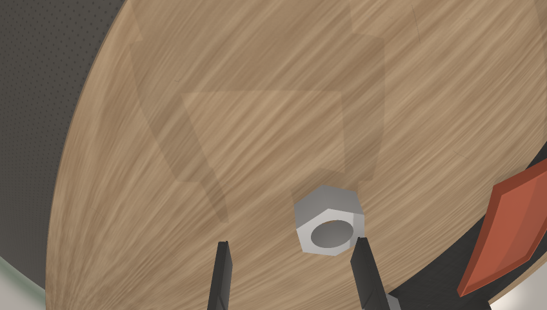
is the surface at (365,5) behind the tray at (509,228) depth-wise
No
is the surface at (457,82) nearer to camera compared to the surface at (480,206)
Yes
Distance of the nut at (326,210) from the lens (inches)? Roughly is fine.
4 inches
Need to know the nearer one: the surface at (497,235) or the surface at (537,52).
The surface at (537,52)
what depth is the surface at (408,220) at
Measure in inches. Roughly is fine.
6 inches
